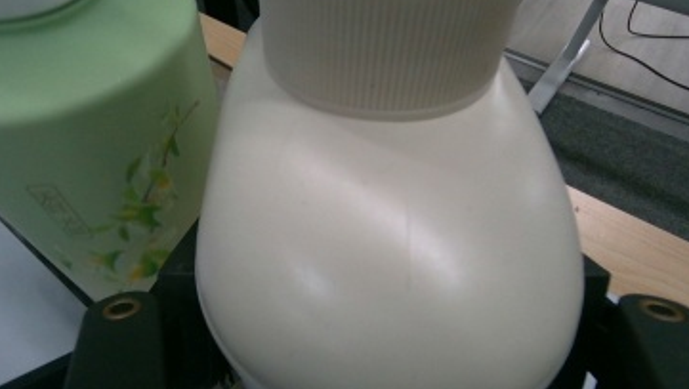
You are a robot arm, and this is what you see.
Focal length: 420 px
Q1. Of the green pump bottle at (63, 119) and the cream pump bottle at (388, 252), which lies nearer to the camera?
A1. the cream pump bottle

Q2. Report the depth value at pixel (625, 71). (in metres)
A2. 1.495 metres

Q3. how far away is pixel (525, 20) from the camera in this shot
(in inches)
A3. 65.7 inches

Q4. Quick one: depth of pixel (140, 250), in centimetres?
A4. 12.9 centimetres

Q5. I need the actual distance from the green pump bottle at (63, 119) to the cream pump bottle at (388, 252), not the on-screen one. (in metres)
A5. 0.079 metres

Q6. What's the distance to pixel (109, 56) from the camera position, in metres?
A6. 0.094 metres

